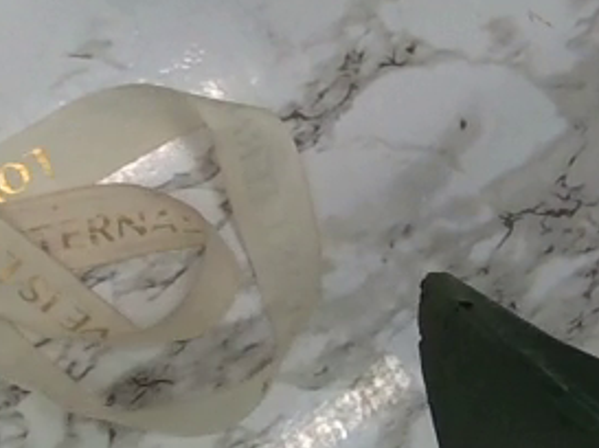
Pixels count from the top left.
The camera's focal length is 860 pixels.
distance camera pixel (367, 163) About 28.8 cm.
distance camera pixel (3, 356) About 25.4 cm.
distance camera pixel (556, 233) About 30.2 cm.
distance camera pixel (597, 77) About 31.1 cm.
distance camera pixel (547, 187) About 30.3 cm.
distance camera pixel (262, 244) About 27.5 cm.
